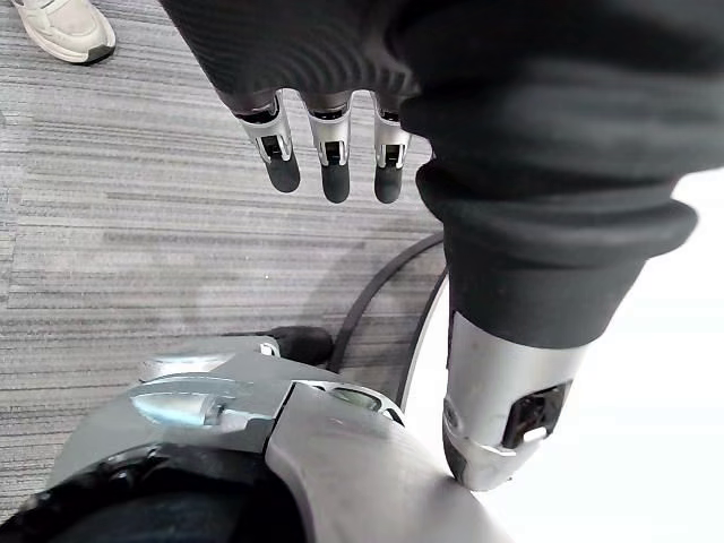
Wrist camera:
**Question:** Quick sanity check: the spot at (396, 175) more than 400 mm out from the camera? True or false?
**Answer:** false

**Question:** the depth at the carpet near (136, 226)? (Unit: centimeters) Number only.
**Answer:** 56.0

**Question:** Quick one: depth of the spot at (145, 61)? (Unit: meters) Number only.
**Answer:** 0.603

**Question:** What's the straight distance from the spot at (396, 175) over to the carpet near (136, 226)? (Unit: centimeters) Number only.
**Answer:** 54.5

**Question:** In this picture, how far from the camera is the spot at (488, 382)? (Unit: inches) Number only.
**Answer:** 2.9

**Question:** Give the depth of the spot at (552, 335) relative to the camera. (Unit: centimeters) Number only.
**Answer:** 6.4

